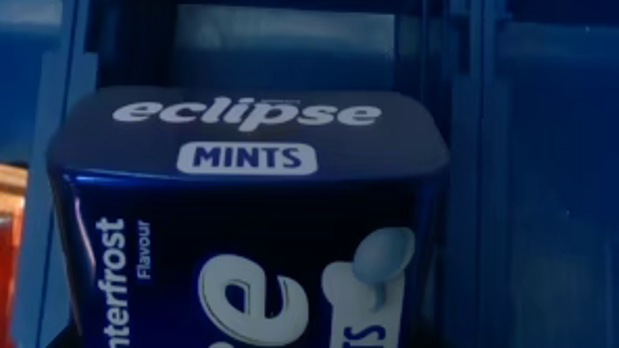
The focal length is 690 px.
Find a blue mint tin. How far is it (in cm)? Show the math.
Pixel: (253, 242)
Edge pixels: (69, 277), (417, 277)
Size in pixels = 417 - 69 = 348 px
Physical size: about 3.2 cm
Distance = focal length * physical size / size in pixels = 690 * 3.2 / 348 = 6.3 cm
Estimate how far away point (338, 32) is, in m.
0.246
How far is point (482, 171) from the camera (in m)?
0.157
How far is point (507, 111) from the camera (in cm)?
15.9
